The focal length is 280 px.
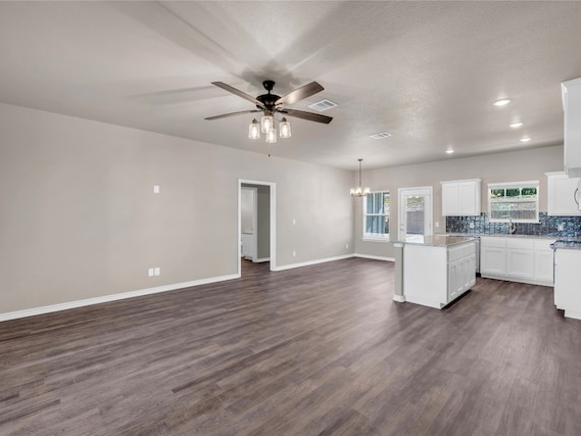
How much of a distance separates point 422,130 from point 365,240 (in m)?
4.87

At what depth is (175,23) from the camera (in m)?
2.16

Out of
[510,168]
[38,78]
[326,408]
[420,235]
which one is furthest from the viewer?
[420,235]

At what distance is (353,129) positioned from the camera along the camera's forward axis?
186 inches

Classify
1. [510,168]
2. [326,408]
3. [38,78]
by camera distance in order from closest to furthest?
[326,408]
[38,78]
[510,168]

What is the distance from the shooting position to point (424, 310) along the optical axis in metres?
4.16

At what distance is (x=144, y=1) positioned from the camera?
1928 mm

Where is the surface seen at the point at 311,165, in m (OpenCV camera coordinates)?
(0.62, -1.48, 8.01)

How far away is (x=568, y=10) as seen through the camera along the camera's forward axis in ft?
6.42

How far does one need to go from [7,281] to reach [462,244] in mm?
6763

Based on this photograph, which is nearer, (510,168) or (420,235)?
(510,168)

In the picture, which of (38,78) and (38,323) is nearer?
(38,78)

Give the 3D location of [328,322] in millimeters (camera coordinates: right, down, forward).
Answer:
(502, 1376, 3718)

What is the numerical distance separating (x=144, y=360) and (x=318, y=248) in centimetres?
585

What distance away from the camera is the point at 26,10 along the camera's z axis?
204 centimetres

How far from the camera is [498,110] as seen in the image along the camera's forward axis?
3836 millimetres

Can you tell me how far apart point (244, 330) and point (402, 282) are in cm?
269

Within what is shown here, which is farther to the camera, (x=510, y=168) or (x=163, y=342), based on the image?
(x=510, y=168)

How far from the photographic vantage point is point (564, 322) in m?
3.71

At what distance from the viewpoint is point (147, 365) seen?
272 centimetres

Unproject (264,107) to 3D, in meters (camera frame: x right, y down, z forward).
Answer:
(-0.26, -1.14, 2.91)

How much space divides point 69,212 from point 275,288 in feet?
11.6

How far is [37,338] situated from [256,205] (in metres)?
5.63
